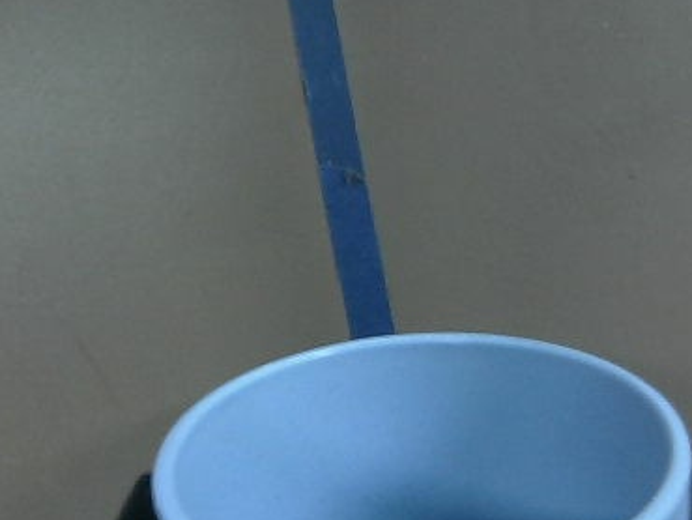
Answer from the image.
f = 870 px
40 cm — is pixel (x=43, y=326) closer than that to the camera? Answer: Yes.
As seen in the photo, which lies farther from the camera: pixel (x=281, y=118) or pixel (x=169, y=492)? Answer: That's pixel (x=281, y=118).
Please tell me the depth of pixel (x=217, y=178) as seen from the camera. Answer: Pixel (x=217, y=178) sits about 19 cm away.
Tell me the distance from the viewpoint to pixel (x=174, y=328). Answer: Around 19 cm.
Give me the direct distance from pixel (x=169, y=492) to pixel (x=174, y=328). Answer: ~5 cm
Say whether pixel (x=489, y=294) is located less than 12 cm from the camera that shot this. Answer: No.
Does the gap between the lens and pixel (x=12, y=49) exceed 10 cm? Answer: Yes.
